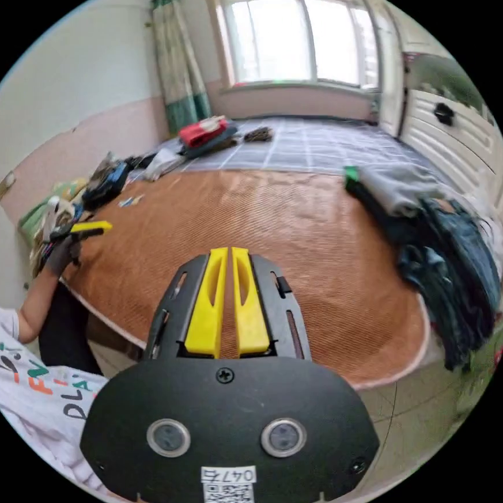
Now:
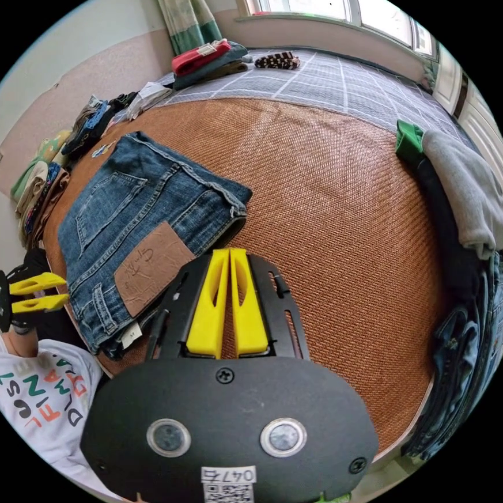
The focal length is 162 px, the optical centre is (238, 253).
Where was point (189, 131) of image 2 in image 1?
[214, 192]
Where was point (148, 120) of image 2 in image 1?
[172, 182]
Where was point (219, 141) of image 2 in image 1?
[238, 198]
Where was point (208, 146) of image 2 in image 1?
[232, 201]
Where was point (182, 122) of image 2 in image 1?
[205, 186]
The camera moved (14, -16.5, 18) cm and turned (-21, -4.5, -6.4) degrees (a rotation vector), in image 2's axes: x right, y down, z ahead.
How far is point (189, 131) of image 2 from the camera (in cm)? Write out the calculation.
In image 1: (214, 192)
Lens distortion: too large to triangulate
Depth: about 41.8 cm
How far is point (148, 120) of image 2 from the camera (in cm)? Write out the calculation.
In image 1: (172, 182)
Lens distortion: too large to triangulate
Depth: about 53.4 cm
